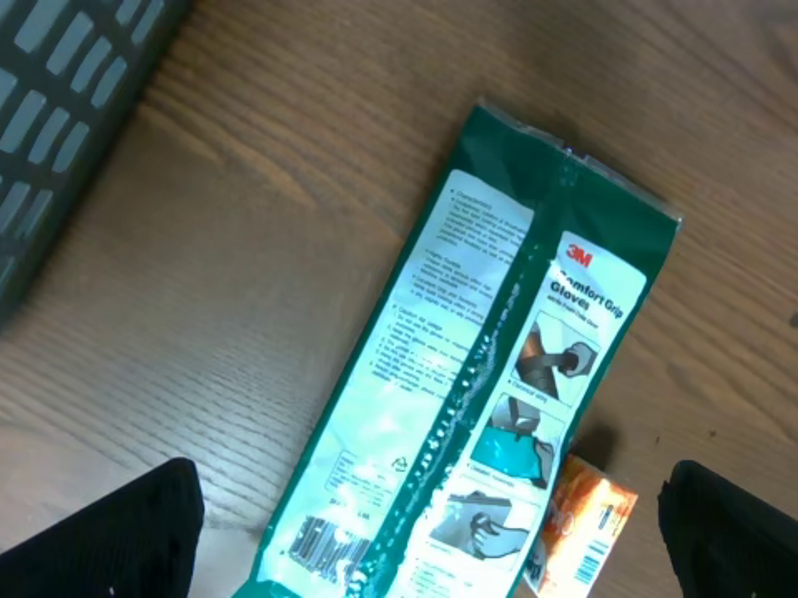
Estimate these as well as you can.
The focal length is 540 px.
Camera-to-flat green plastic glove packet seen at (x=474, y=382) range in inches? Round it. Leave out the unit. 11
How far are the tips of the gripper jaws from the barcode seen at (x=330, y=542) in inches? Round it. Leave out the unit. 8
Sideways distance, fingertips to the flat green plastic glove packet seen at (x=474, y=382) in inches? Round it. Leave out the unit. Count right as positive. 1
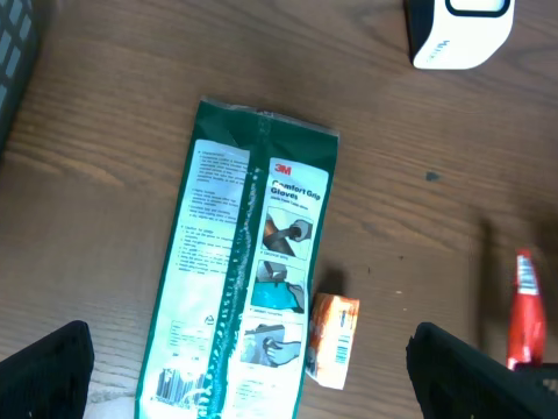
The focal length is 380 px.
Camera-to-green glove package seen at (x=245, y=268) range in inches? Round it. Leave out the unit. 13
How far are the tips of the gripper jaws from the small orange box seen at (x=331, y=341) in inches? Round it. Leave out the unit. 10
